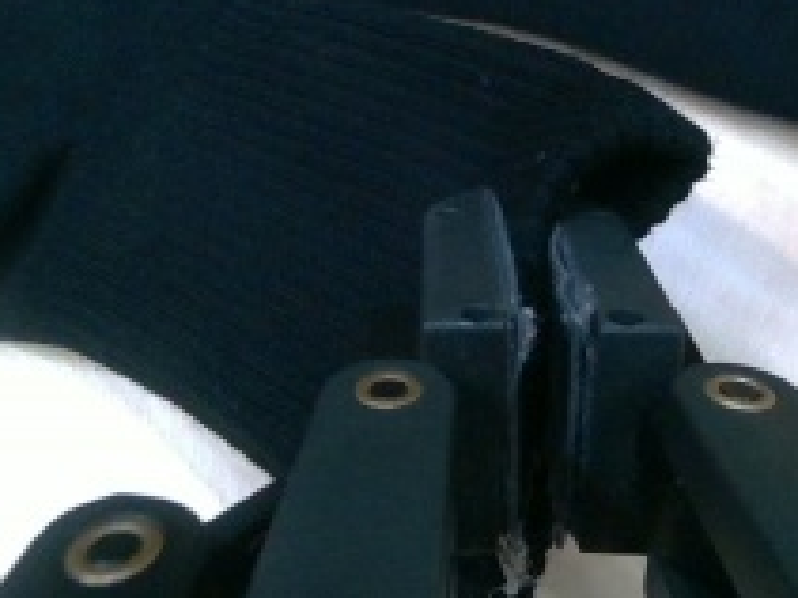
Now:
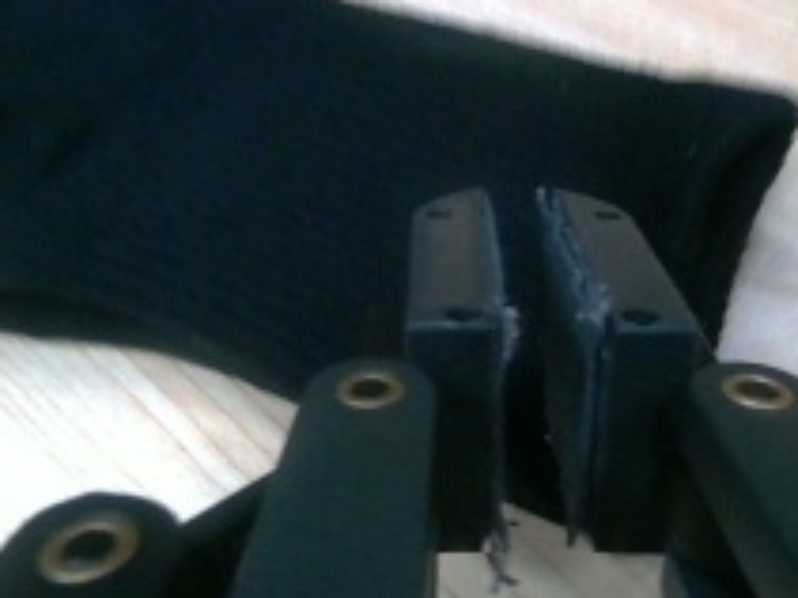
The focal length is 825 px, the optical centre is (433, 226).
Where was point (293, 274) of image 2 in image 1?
out of view
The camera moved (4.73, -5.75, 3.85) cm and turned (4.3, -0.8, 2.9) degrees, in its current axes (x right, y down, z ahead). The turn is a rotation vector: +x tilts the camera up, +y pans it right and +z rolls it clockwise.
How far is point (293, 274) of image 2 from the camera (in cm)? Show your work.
Match in image 1: out of view, so can't triangulate
Estimated depth ≈ 12.8 cm
